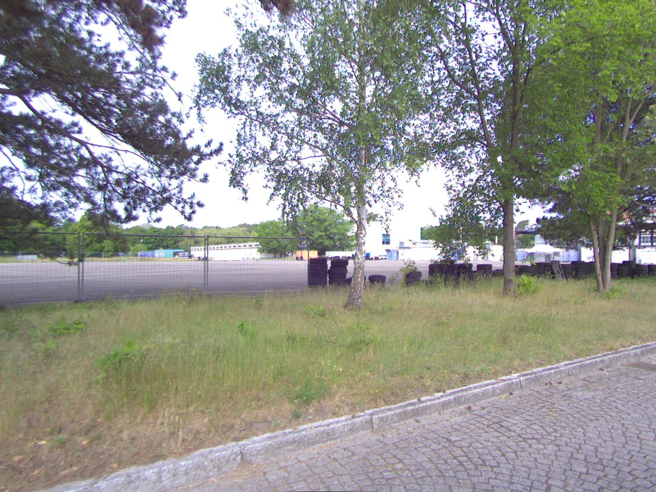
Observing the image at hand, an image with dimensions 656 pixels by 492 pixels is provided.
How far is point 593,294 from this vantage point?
458 inches

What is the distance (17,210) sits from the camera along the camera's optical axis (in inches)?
409

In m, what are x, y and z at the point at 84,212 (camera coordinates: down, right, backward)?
(-0.77, -5.75, -9.55)

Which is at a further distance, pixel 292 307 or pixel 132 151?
pixel 132 151

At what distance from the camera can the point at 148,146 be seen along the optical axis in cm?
842

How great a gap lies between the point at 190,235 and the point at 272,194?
4421 mm

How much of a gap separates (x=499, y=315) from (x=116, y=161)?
347 inches

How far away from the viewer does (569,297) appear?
10.5 meters

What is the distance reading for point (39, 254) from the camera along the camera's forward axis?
9.57 meters

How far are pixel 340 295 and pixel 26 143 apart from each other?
7.74 m

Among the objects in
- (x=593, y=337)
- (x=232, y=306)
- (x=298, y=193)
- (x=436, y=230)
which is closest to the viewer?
(x=593, y=337)

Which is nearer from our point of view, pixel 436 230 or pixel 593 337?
pixel 593 337

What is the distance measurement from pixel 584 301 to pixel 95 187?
39.6ft

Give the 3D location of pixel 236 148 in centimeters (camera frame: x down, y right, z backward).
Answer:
(-202, -198, -876)

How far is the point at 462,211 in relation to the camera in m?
13.9

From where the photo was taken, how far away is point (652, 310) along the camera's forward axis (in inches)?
341

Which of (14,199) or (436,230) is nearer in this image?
(14,199)

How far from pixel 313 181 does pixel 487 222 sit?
6.74 m

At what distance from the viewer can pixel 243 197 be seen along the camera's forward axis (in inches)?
395

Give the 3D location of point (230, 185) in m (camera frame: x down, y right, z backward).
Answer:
(-1.36, -2.26, -9.42)

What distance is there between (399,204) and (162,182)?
631 centimetres

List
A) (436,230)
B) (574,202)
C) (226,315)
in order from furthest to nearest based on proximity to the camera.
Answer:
(436,230)
(574,202)
(226,315)

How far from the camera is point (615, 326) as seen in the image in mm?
7320
